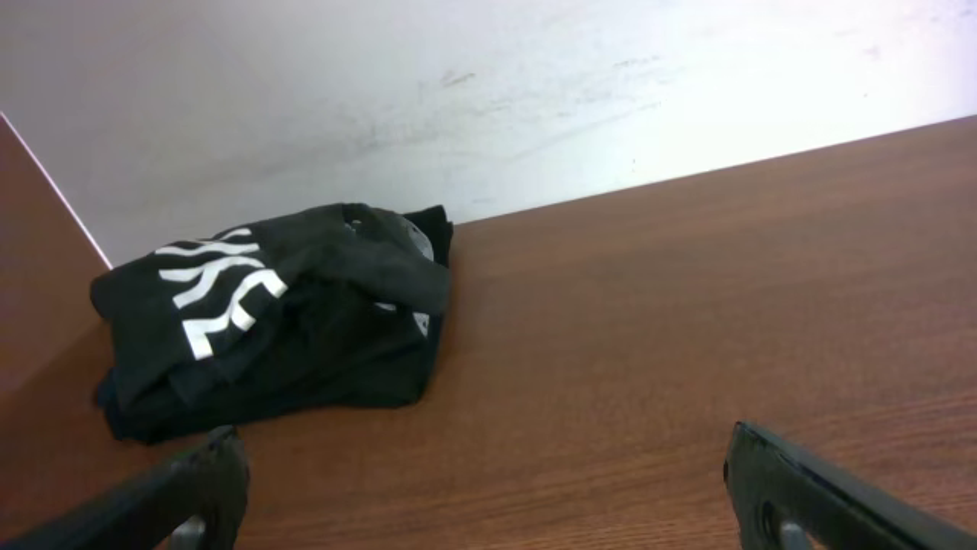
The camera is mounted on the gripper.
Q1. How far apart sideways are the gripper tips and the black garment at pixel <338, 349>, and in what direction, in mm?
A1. left 114 millimetres

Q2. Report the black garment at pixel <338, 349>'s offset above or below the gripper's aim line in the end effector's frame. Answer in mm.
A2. down 140 millimetres

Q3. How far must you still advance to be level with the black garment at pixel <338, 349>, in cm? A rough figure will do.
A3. about 24 centimetres

